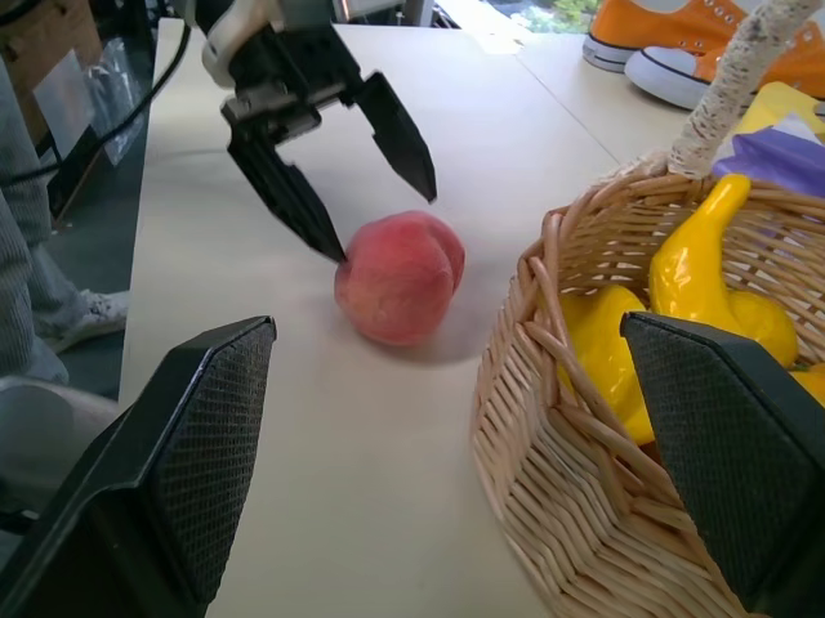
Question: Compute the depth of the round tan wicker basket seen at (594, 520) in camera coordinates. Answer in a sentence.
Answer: The z-distance from the camera to the round tan wicker basket seen at (594, 520) is 0.149 metres.

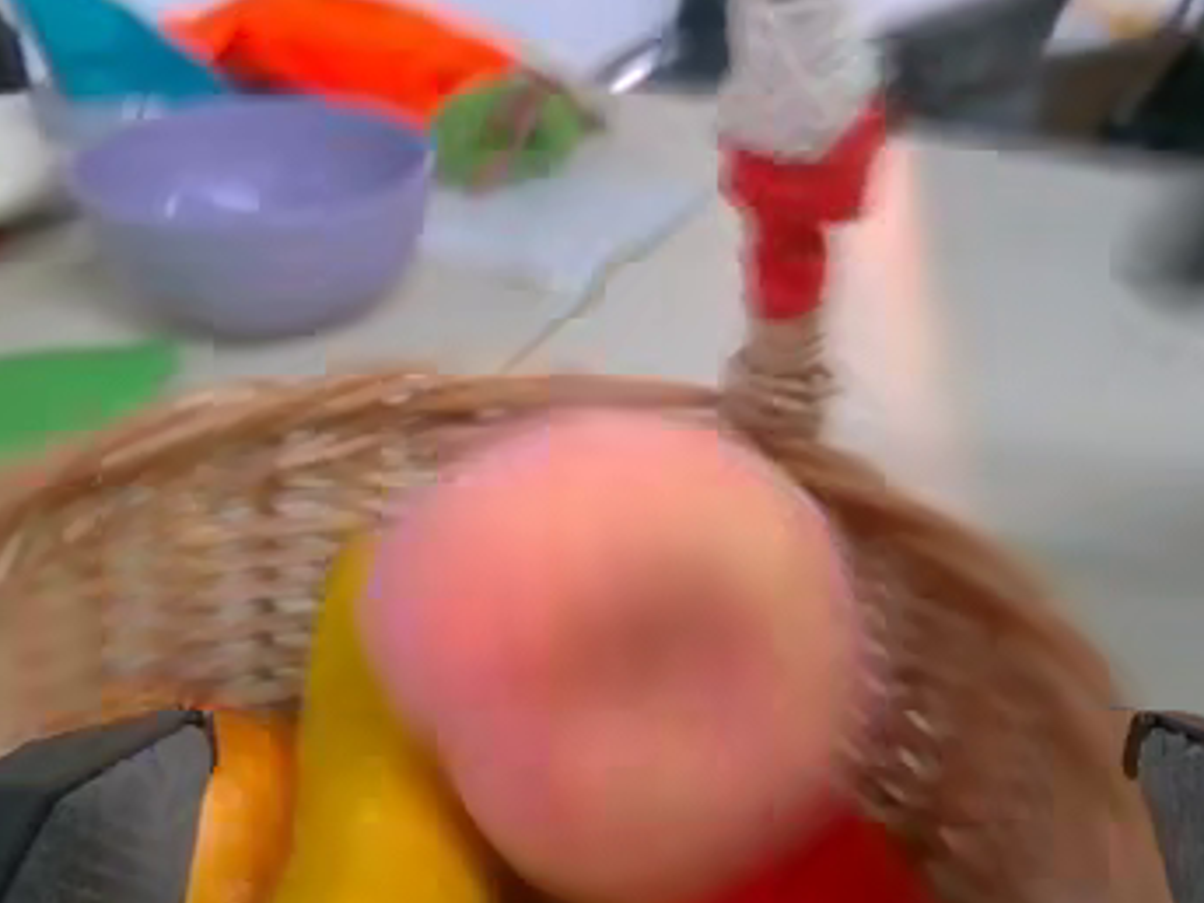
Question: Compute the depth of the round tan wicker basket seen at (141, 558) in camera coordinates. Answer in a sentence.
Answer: The z-distance from the camera to the round tan wicker basket seen at (141, 558) is 0.260 metres.

